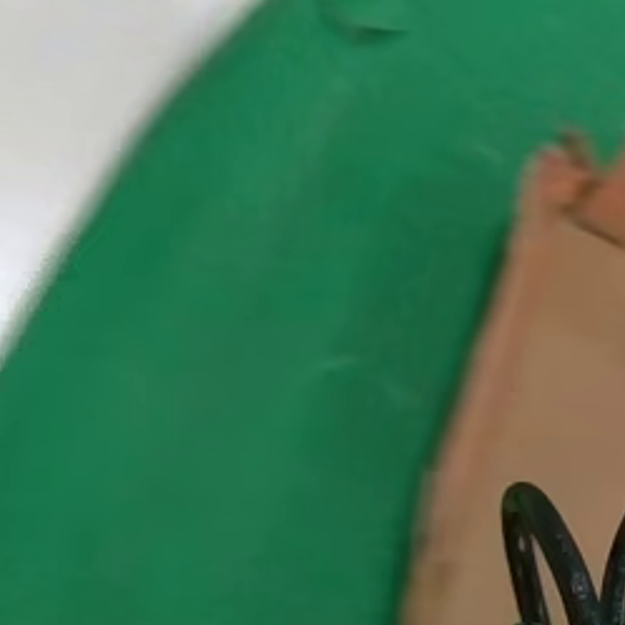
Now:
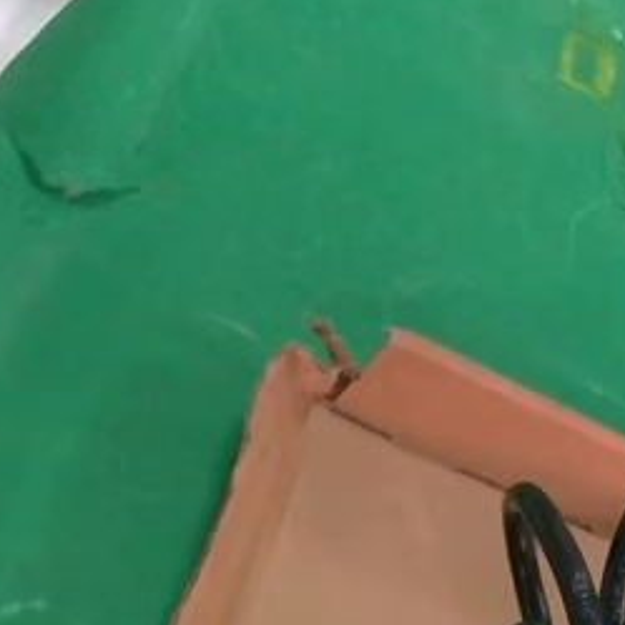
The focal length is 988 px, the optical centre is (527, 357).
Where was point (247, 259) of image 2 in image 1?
[494, 98]
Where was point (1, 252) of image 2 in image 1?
[309, 79]
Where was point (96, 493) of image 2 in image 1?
[392, 278]
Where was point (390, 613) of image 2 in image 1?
out of view
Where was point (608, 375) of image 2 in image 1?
out of view
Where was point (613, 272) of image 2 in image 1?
out of view
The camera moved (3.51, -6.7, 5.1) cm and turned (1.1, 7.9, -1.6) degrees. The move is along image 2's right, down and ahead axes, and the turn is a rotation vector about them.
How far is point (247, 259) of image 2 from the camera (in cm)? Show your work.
Same point in image 1: (494, 98)
Lens distortion: small
With the camera's turn undone = (494, 98) rotated by (-1.1, -7.9, 1.6) degrees = (364, 112)
Shift in y = 112 - 259 = -147 px
Pixels from centre = 112 - 357 = -245 px
Depth = (focal length · move down - pixels from centre · move ahead) / shift = (988 · (-6.7) - (-245) · 5.1) / (-147) = (-6619.6 - (-1249.5)) / (-147) = -5370.1 / (-147) = 36.5 cm
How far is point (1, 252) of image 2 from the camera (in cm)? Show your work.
Same point in image 1: (309, 79)
Lens distortion: small
With the camera's turn undone = (309, 79) rotated by (-1.1, -7.9, 1.6) degrees = (170, 80)
Shift in y = 80 - 252 = -172 px
Pixels from centre = 80 - 357 = -277 px
Depth = (focal length · move down - pixels from centre · move ahead) / shift = (988 · (-6.7) - (-277) · 5.1) / (-172) = (-6619.6 - (-1412.7)) / (-172) = -5206.9 / (-172) = 30.3 cm
